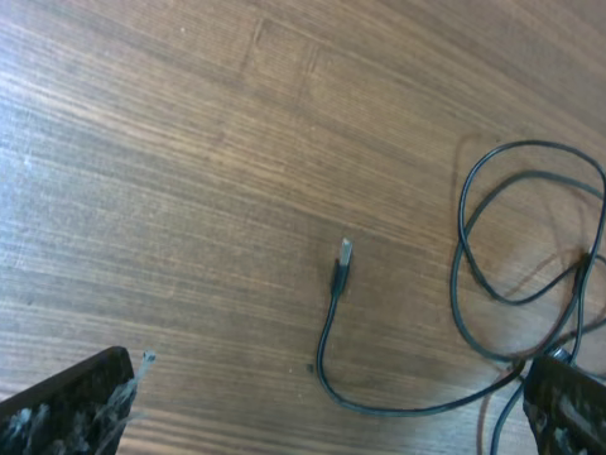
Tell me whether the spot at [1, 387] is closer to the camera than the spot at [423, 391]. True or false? true
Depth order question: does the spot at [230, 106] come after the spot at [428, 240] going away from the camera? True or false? false
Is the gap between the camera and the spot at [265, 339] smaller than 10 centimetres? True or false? false
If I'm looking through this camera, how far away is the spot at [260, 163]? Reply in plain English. About 23.5 centimetres.
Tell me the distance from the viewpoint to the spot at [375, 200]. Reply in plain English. 25.7 centimetres, roughly.
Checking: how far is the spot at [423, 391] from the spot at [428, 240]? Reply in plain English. It's about 9.7 centimetres.
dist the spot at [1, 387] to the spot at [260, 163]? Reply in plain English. Roughly 15.9 centimetres in a straight line.
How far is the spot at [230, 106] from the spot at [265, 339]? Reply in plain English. My estimate is 13.0 centimetres.
